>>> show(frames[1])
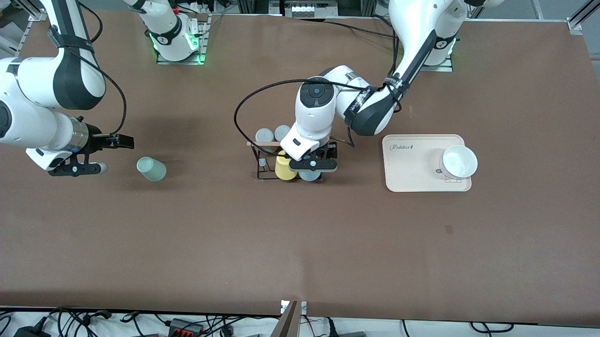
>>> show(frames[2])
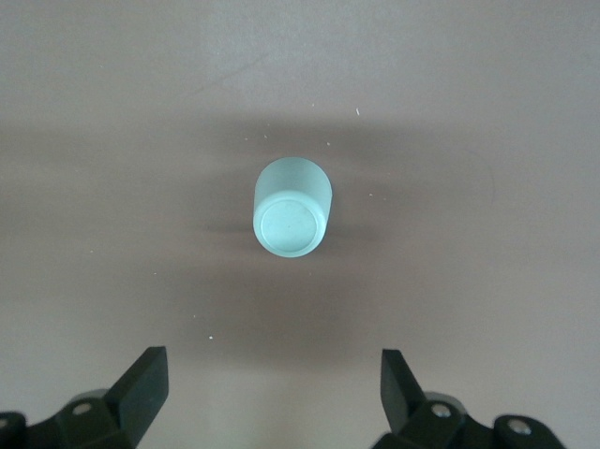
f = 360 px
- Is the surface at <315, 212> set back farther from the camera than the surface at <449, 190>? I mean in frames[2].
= no
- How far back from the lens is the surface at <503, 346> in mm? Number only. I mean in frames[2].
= 425
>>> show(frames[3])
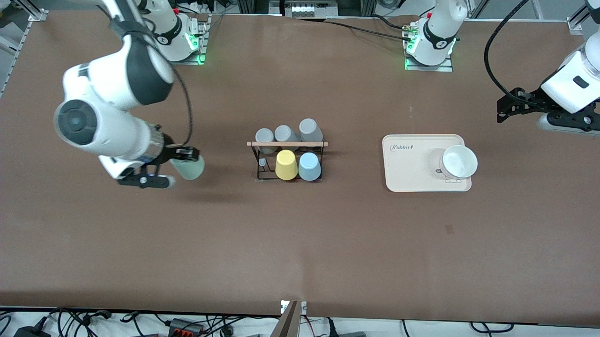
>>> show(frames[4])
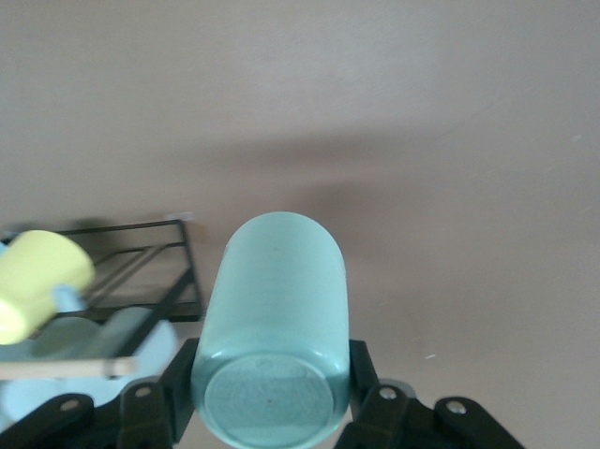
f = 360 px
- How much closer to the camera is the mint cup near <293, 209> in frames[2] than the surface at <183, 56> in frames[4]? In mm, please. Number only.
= 90
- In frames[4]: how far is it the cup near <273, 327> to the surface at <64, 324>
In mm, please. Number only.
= 315
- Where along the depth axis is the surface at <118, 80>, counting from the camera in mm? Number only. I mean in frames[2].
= 319
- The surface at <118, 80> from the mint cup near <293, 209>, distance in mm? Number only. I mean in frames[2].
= 201
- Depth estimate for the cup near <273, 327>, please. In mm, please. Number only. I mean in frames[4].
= 120
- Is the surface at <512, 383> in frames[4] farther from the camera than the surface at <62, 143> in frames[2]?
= yes
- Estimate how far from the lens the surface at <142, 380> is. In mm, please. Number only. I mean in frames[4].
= 121
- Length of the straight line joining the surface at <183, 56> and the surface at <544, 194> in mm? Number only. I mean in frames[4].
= 405
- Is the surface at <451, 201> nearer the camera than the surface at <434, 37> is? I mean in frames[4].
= no
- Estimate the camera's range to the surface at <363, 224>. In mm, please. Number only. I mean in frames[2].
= 369
